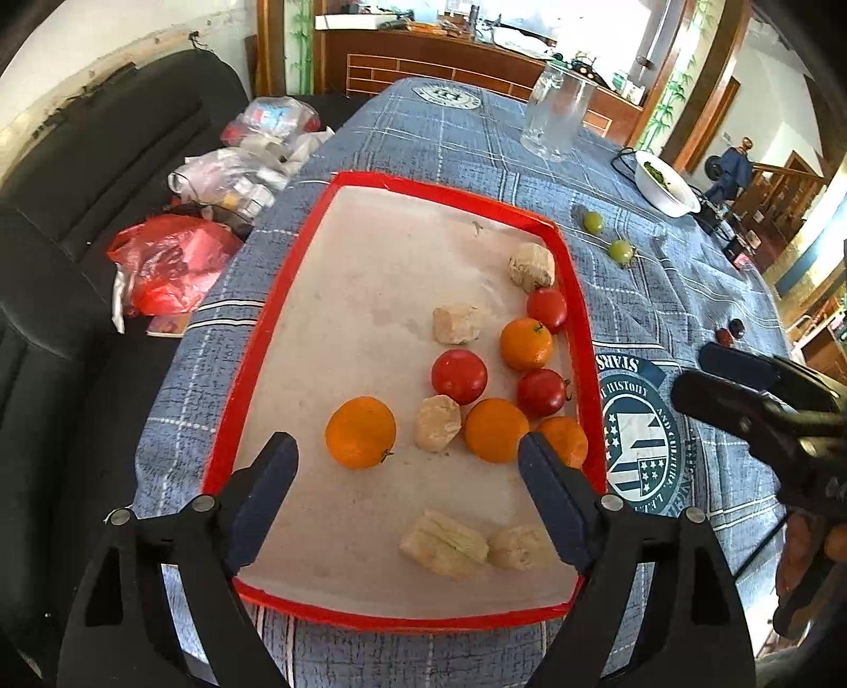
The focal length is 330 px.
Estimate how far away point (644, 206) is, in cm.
39.0
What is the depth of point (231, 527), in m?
0.061
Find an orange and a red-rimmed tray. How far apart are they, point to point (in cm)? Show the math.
Orange: at (360, 433), depth ≈ 14.4 cm
Red-rimmed tray: at (249, 365), depth ≈ 15.8 cm
Offset in the image plane ≈ 6.8 cm
Depth offset = 15.8 - 14.4 = 1.4 cm
Distance = √(offset in the image plane² + depth offset²) = √(6.8² + 1.4²) = 6.9 cm
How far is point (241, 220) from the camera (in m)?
0.624
